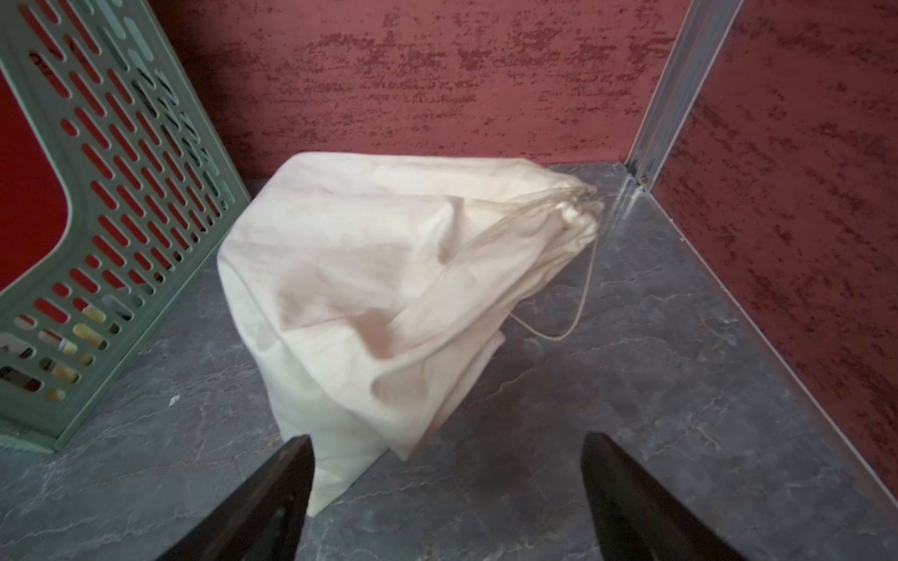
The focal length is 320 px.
The gripper's remaining advance to be level with the bag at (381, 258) is three inches.
In the eye-in-hand camera, the up/down gap between the gripper's aim and the bag is one inch up.
